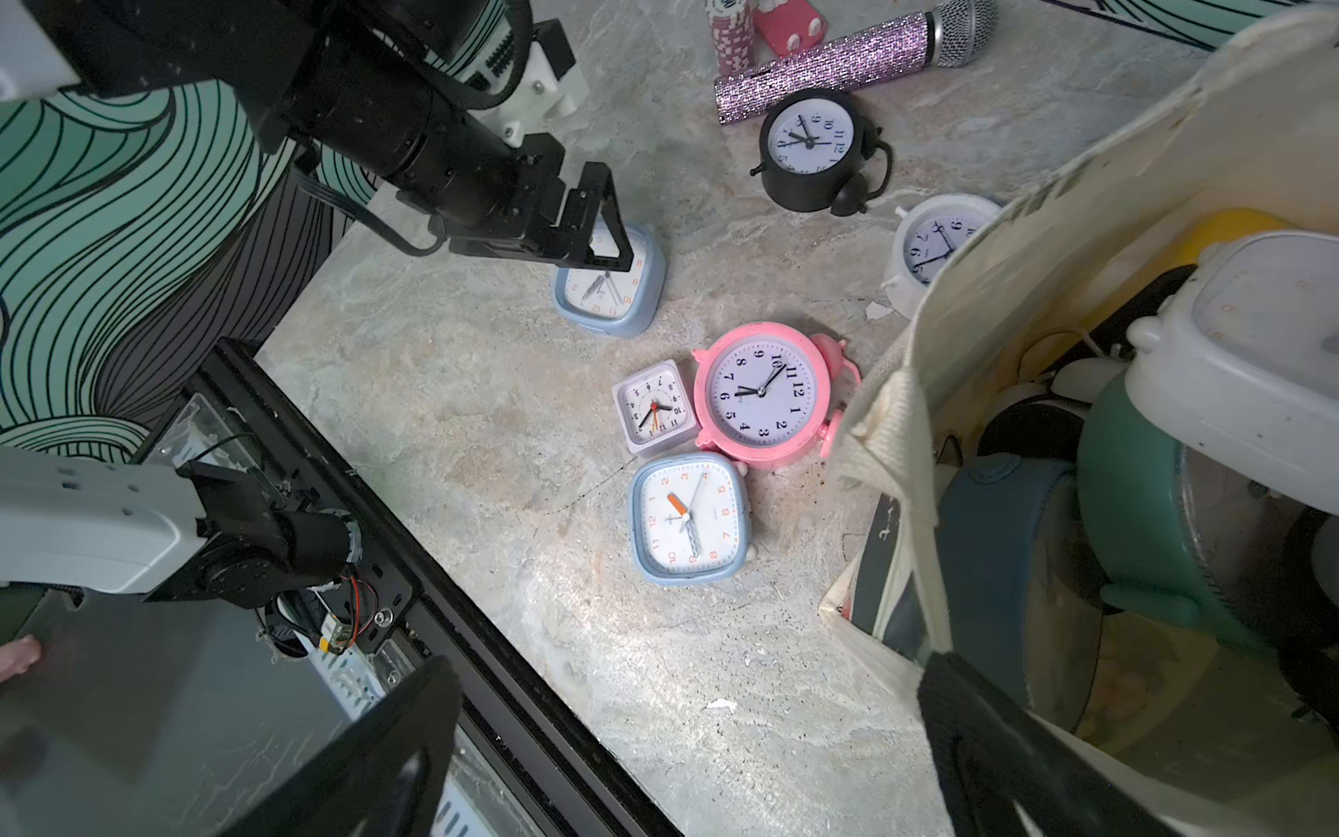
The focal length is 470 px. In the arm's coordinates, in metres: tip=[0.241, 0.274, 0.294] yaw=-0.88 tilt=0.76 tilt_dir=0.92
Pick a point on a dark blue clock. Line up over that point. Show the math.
Dark blue clock: pixel (999, 552)
Spot straight below the gripper: (761, 586)
Offset right in the image: about 0.110 m
Offset up in the image: about 0.025 m
Image right, in the arm's axes = (cos(yaw), sin(yaw)) = (cos(-0.88), sin(-0.88)) = (0.637, -0.771)
Image up, in the arm's axes = (-sin(yaw), cos(yaw)) = (0.771, 0.637)
Move = offset right * image right + offset up * image up = 0.110 * (0.637, -0.771) + 0.025 * (0.771, 0.637) = (0.089, -0.069) m
New position = tip + move = (0.241, 0.274) + (0.089, -0.069) = (0.330, 0.205) m
Distance to move = sqrt(0.089^2 + (-0.069)^2) = 0.113 m
Lined up already (within 0.02 m)? 0.113 >= 0.02, so no
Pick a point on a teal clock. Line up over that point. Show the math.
Teal clock: pixel (1145, 521)
Spot straight below the gripper: (761, 586)
Offset right in the image: about 0.168 m
Offset up in the image: about 0.037 m
Image right, in the arm's axes = (cos(yaw), sin(yaw)) = (cos(-0.88), sin(-0.88)) = (0.637, -0.771)
Image up, in the arm's axes = (-sin(yaw), cos(yaw)) = (0.771, 0.637)
Move = offset right * image right + offset up * image up = 0.168 * (0.637, -0.771) + 0.037 * (0.771, 0.637) = (0.136, -0.106) m
New position = tip + move = (0.241, 0.274) + (0.136, -0.106) = (0.377, 0.168) m
Distance to move = sqrt(0.136^2 + (-0.106)^2) = 0.172 m
Lined up already (within 0.02 m)? 0.172 >= 0.02, so no
